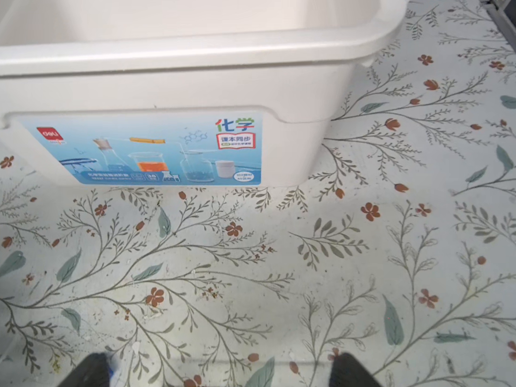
In the camera frame, which vertical direction should the end effector take to avoid the white bin near column 129, row 65: down or up? Answer: Down
Is the claw right of the light-blue label near column 142, row 152? Yes or no? Answer: Yes
To reach the white bin near column 129, row 65, which is stationary, would the light-blue label near column 142, row 152 move closer to the camera or farther from the camera? Answer: Closer
Which sideways direction should the gripper take to stay clear of the white bin near column 129, row 65? Answer: Right
If the robot picked up the white bin near column 129, row 65 and carried it over to the light-blue label near column 142, row 152, would it move up or down in the image? Answer: Down
